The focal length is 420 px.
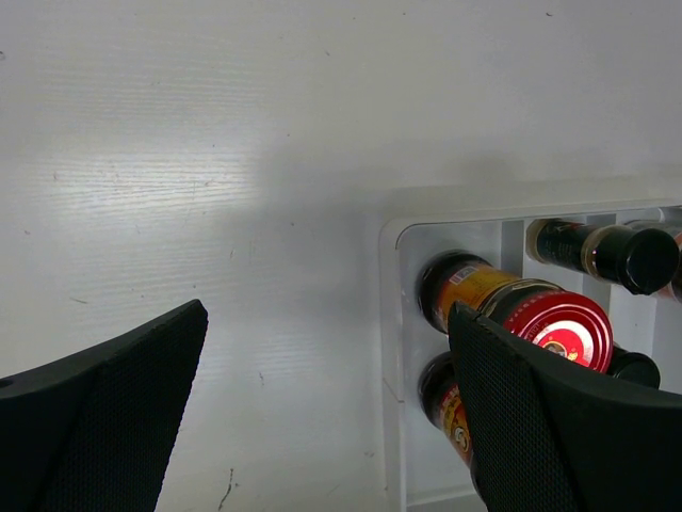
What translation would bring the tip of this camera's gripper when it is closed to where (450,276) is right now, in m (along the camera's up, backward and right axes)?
(0.005, -0.149, 0.084)

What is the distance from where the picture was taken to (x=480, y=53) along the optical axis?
1.047 feet

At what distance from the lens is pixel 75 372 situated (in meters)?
0.083

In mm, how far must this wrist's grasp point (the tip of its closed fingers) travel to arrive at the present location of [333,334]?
195

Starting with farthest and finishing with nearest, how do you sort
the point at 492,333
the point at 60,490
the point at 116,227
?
the point at 116,227 → the point at 492,333 → the point at 60,490

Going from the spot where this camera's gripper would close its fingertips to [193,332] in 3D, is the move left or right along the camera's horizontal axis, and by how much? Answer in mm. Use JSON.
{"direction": "left", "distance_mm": 42}

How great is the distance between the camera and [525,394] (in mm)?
84

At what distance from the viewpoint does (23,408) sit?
64 millimetres

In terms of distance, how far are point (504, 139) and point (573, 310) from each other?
0.175 meters

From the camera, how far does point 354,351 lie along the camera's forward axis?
346 mm

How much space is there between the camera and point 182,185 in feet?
0.981

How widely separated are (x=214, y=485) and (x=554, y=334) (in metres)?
0.295

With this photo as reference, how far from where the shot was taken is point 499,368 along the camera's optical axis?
98mm

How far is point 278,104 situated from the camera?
301 millimetres

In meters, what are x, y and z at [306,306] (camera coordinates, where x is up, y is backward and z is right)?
(-0.037, -0.331, -0.027)

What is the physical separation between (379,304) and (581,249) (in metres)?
0.152

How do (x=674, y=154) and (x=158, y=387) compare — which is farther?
(x=674, y=154)

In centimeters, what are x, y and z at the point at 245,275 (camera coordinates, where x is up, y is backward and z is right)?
(-1.2, -31.9, -7.3)

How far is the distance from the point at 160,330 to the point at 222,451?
27.3 cm

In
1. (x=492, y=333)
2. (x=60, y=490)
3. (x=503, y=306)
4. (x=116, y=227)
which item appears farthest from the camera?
(x=116, y=227)

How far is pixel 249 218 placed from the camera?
31.2 centimetres

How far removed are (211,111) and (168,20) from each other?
6.3 cm

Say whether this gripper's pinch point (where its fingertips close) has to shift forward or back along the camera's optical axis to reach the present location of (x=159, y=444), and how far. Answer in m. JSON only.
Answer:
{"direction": "back", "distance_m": 0.039}

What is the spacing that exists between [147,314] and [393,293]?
0.611 ft

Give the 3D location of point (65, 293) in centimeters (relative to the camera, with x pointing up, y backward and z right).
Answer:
(-2.4, -29.8, -19.8)

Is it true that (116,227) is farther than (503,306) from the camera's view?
Yes

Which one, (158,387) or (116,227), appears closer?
(158,387)
